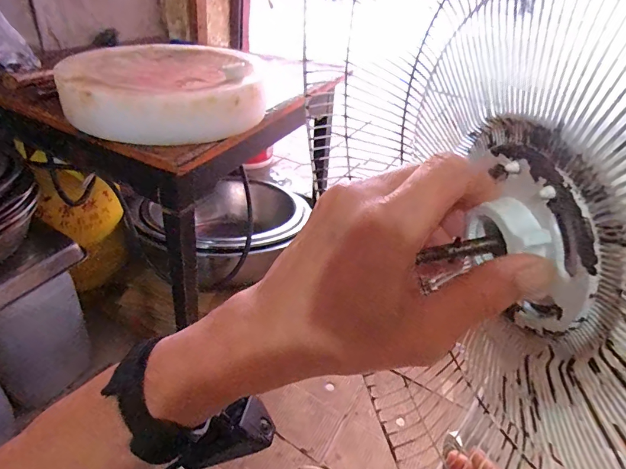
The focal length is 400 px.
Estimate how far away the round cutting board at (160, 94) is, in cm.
84.1
